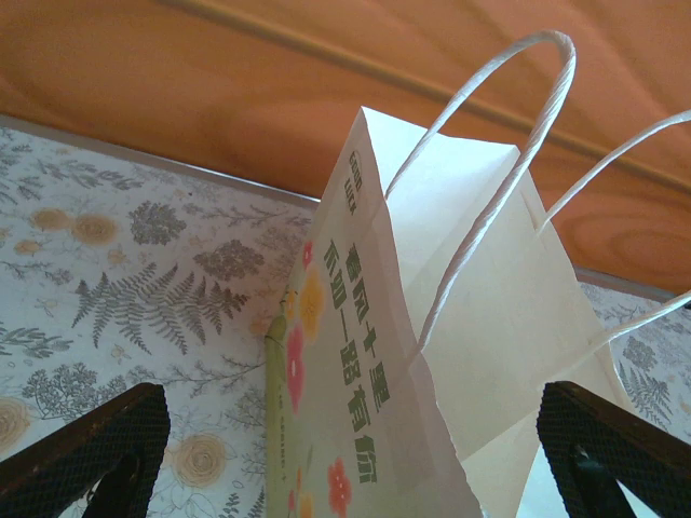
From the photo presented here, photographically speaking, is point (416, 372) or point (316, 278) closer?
point (416, 372)

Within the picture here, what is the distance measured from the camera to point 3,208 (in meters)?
0.40

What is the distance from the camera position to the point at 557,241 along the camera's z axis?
23.9cm

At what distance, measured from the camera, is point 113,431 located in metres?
0.07

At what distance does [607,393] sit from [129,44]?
0.52 m

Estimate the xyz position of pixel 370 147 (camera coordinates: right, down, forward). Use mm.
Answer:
(12, -55, 210)

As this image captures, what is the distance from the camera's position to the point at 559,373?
213mm

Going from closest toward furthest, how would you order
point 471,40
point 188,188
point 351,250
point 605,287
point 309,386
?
point 351,250 → point 309,386 → point 471,40 → point 188,188 → point 605,287

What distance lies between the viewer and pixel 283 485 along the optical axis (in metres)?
0.30

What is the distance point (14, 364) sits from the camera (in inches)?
12.81

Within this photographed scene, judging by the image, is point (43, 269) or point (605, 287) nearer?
point (43, 269)

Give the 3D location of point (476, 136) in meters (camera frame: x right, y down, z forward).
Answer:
(0.168, -0.157, 0.541)

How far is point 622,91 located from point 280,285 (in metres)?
0.46

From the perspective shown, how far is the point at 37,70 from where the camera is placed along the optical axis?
0.46 metres

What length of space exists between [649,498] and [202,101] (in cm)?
52.7

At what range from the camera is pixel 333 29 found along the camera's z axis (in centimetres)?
43.6

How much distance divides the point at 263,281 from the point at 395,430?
1.052 feet

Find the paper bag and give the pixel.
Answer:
(454, 324)
